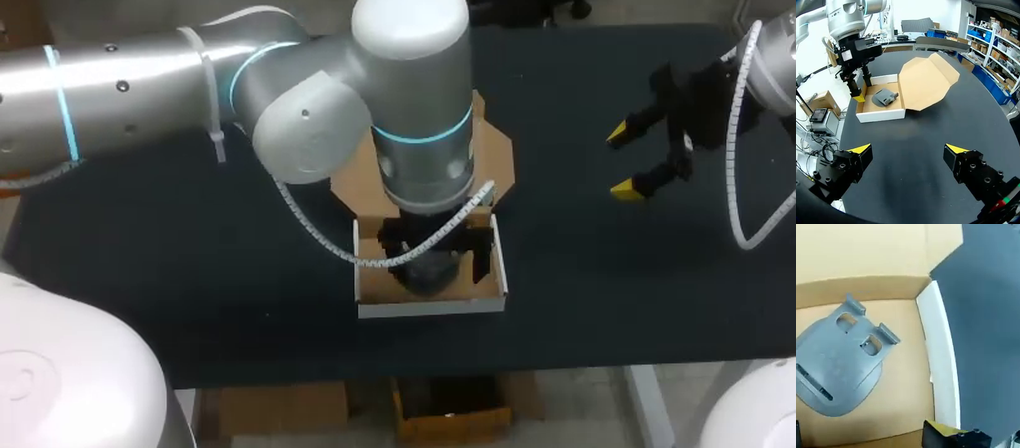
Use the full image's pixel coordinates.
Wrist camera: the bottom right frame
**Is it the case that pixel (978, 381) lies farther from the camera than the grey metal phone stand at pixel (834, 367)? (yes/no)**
Yes

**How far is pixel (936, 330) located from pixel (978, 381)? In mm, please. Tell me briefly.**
That's roughly 95 mm.

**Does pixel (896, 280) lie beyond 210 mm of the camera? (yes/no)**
No

